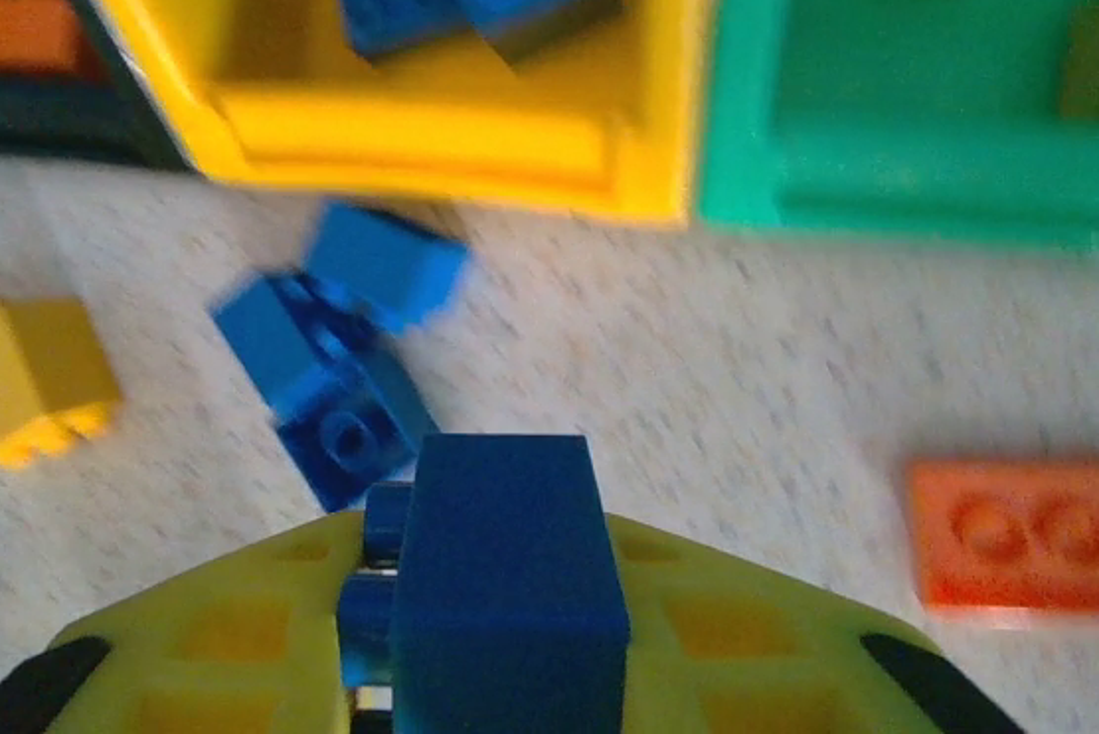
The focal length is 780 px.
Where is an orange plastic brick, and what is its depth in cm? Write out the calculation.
Location: (1005, 531)
Edge pixels: (1005, 463), (1005, 616)
Span in the image = 616 - 463 = 153 px
Physical span ≈ 3.2 cm
Depth = focal length × physical span / span in the image = 780 × 3.2 / 153 = 16.3 cm
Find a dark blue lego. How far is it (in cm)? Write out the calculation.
Location: (508, 616)
Edge pixels: (398, 584), (619, 584)
Span in the image = 619 - 398 = 221 px
Physical span ≈ 1.9 cm
Depth = focal length × physical span / span in the image = 780 × 1.9 / 221 = 6.7 cm
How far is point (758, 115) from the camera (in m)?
0.136
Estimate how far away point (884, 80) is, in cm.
17.7
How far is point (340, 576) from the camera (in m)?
0.073
